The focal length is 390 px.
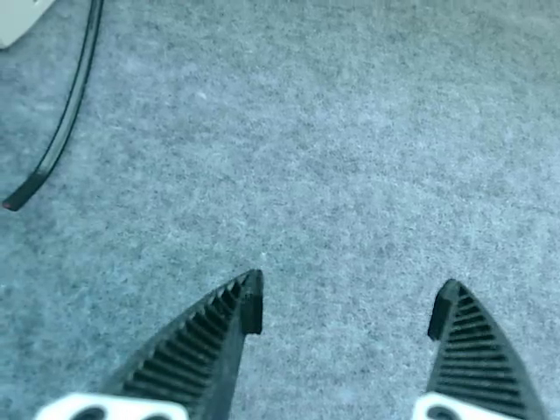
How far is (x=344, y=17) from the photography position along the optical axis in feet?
0.765

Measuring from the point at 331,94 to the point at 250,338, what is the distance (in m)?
0.129

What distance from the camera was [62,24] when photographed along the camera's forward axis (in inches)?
7.36

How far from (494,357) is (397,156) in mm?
130

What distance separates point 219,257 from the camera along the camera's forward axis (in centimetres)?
16.2

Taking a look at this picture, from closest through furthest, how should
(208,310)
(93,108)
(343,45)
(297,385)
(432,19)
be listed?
(208,310) → (297,385) → (93,108) → (343,45) → (432,19)

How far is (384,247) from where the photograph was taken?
0.594 feet

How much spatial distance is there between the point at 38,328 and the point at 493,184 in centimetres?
21.5

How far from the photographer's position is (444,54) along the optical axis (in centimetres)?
24.1

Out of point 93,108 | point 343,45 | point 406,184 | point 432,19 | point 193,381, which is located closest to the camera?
point 193,381

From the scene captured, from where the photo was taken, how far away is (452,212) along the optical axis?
0.197m

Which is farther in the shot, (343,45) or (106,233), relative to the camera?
(343,45)

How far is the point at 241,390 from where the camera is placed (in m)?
0.146

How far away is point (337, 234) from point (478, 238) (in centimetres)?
7.3

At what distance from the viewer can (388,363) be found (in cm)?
16.2

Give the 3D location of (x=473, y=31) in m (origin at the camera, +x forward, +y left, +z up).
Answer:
(0.255, -0.118, 0.115)

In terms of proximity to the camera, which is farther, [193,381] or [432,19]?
[432,19]

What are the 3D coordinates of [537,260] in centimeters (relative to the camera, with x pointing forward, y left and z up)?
(19.9, -12.4, -2.5)

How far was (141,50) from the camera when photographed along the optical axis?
0.630 feet

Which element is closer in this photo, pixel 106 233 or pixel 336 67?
pixel 106 233

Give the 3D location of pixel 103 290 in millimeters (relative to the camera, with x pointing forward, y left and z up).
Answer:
(147, 69, -30)

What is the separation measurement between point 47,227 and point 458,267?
17.6cm

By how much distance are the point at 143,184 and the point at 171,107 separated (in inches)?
1.62
